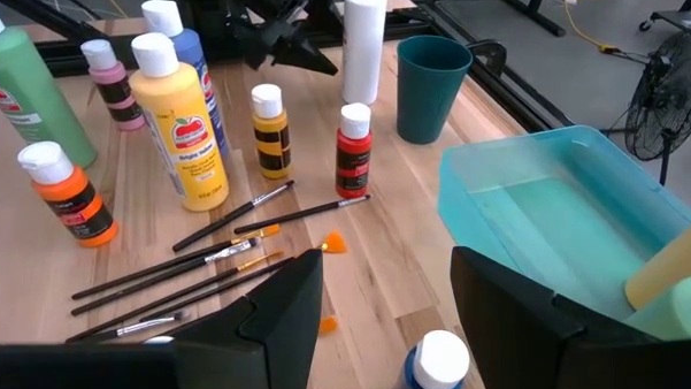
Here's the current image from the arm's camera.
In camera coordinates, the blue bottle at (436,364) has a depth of 0.185m.
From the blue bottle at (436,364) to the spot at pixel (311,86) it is 0.439m.
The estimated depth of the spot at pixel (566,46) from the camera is 2.621m.
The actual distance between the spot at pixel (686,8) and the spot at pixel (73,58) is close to 4.013m.
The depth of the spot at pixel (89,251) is 0.339m.
